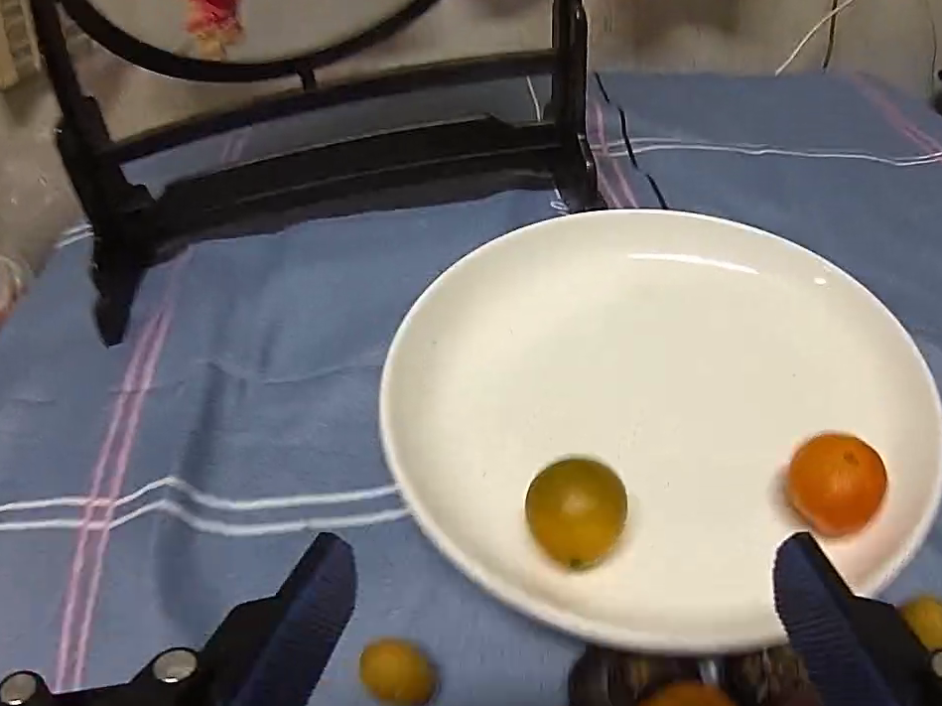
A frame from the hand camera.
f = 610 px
Q: Would the left arm have the shorter reach to the orange at (836, 481), if arms stood at the photo's left and right edges?
[A] yes [B] no
A: [B]
Q: If I tell a helper to swap the yellow-green fruit at (575, 510) with the orange at (836, 481), in which direction would they carry the orange at (836, 481) across the image, left or right?
[A] right [B] left
A: [B]
